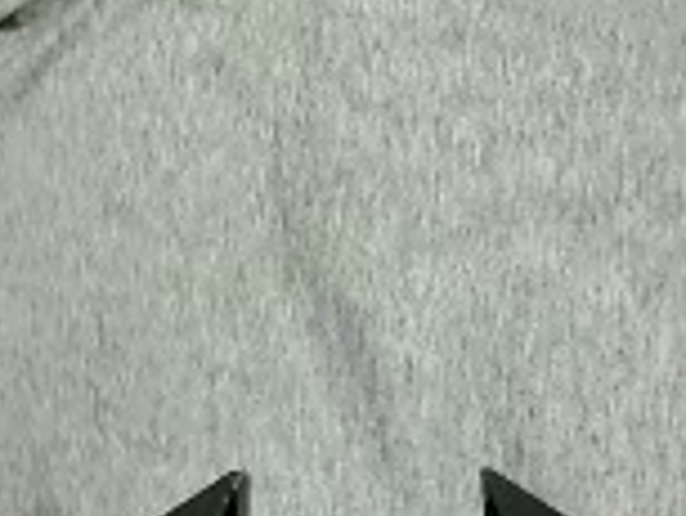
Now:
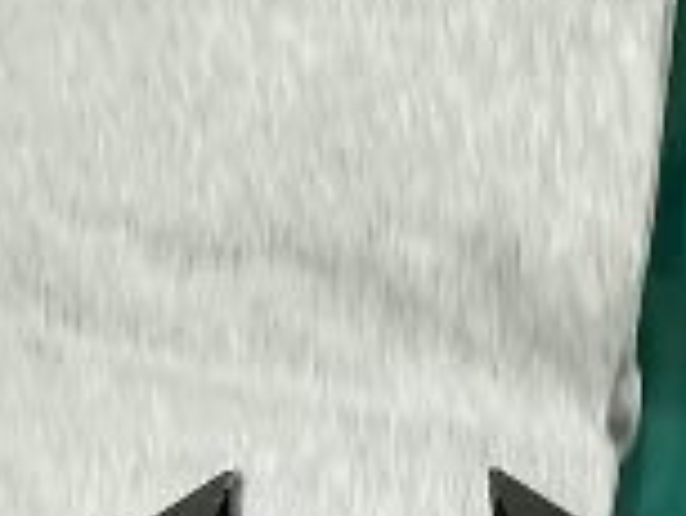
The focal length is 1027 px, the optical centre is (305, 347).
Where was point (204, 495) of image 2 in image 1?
on the gripper
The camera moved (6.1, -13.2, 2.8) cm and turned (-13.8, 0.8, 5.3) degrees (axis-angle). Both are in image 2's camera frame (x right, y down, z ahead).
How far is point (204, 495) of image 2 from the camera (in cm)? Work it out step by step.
Match in image 1: it moves with the camera, so can't triangulate
Depth ≈ 15.4 cm
